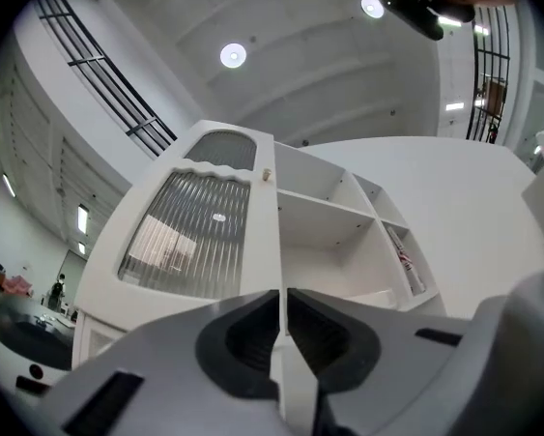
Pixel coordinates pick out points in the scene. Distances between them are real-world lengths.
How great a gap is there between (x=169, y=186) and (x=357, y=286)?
0.65 m

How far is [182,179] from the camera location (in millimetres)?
282

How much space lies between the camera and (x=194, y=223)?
23.3 cm

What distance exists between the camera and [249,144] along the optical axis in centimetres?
46.1

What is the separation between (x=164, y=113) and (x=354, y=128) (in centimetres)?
495.5

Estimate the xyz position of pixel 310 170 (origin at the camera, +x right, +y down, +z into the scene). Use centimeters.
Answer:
(18.1, -22.5, 65.8)

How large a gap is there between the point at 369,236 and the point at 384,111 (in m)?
5.40

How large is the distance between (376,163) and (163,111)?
3.31 m

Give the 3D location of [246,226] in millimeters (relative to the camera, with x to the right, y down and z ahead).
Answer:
(-43, 15, 250)

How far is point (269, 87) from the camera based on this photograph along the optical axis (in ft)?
10.44

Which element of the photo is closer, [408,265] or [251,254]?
[251,254]

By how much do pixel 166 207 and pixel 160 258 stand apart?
0.10 meters

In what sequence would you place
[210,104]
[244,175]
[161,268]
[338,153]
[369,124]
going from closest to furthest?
[161,268] < [244,175] < [338,153] < [210,104] < [369,124]

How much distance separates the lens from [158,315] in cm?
14.1

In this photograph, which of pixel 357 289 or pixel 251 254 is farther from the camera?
pixel 357 289

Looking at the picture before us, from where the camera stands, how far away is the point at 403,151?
970 millimetres

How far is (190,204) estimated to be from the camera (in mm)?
253

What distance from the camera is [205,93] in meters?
2.82

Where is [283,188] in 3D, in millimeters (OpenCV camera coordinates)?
(58, -152, 729)

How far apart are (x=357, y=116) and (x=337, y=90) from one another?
3.375 feet

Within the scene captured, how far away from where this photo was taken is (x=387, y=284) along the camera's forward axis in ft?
1.15

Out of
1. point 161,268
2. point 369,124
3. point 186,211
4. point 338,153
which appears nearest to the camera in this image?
point 161,268

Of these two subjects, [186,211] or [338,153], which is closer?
[186,211]
